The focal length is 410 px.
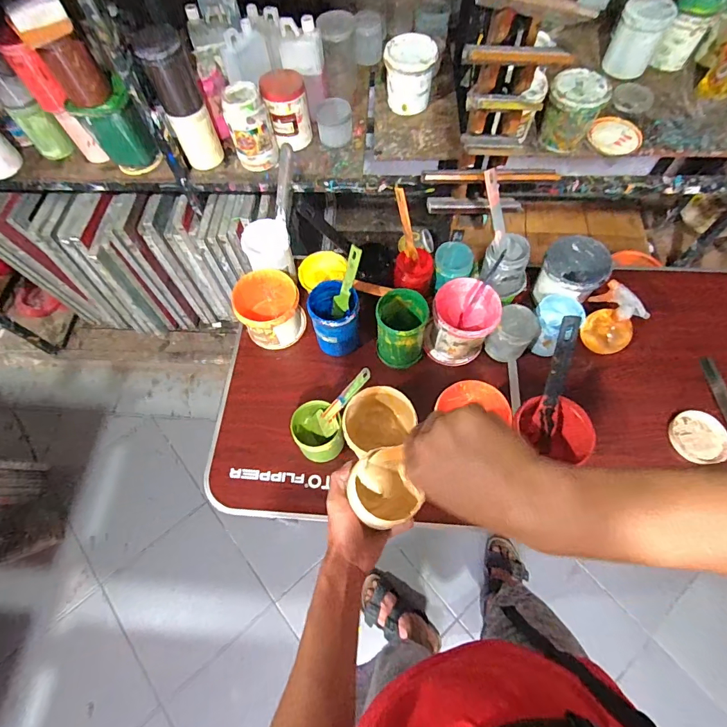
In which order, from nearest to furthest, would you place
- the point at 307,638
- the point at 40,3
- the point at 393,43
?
1. the point at 307,638
2. the point at 40,3
3. the point at 393,43

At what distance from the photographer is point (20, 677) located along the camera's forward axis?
121.5 cm

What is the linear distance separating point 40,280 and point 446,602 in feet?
5.58

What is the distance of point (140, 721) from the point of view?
3.780 ft

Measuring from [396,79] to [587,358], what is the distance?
80.9cm

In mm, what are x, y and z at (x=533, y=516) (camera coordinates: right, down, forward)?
(105, 95, 255)

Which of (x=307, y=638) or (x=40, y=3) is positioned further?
(x=40, y=3)

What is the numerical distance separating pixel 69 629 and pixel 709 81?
7.718 feet

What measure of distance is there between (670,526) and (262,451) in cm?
69.7

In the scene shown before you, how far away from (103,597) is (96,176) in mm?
1255

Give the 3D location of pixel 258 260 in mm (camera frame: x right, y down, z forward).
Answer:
(-225, -221, 882)

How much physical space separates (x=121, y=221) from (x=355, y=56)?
824mm

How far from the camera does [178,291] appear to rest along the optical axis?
4.620ft

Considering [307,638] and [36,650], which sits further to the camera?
[36,650]

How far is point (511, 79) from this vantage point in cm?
75.2

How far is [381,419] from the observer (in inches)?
31.59

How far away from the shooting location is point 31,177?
1.07 meters

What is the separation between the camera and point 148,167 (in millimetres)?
1035

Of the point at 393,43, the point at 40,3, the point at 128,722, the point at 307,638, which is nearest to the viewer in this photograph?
the point at 307,638

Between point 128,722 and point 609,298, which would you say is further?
point 128,722

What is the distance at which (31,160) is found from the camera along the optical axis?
1.06 meters

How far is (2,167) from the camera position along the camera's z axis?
1.03 metres

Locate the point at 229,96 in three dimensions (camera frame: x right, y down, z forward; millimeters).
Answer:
(-289, -575, 887)
